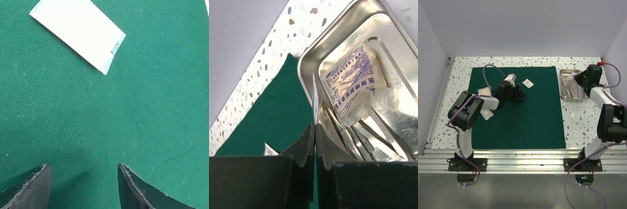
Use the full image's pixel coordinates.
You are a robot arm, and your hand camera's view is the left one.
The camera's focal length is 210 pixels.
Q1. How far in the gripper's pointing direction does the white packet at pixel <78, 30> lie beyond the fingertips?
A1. about 96 mm

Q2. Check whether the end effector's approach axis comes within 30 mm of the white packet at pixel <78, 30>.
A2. no

